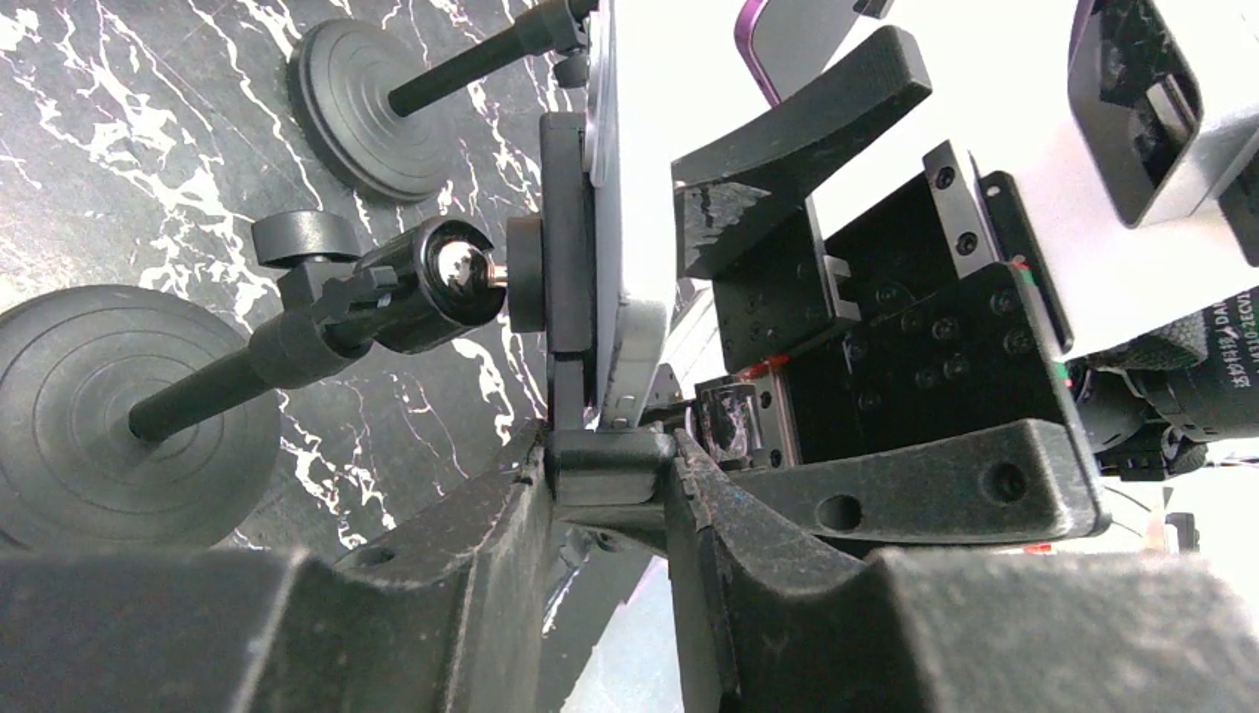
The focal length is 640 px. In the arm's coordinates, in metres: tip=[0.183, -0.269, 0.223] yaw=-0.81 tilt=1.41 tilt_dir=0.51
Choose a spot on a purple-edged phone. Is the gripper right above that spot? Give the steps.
Purple-edged phone: pixel (789, 30)
Going straight down, the gripper lands at: (172, 513)
Offset right in the picture ≈ 0.071 m
Offset up in the picture ≈ 0.180 m
Picture right, in the arm's axes = (cos(yaw), sin(yaw)) = (cos(-0.81), sin(-0.81)) = (0.689, -0.724)
Picture up, in the arm's axes = (-sin(yaw), cos(yaw)) = (0.724, 0.689)
Move = offset right × picture right + offset up × picture up = 0.071 × (0.689, -0.724) + 0.180 × (0.724, 0.689) = (0.179, 0.073) m
Goal = tip + move = (0.183, -0.269) + (0.179, 0.073) = (0.362, -0.196) m
Distance to move = √(0.179² + 0.073²) = 0.193 m
Lined up (within 0.02 m)? 0.193 ≥ 0.02, so no
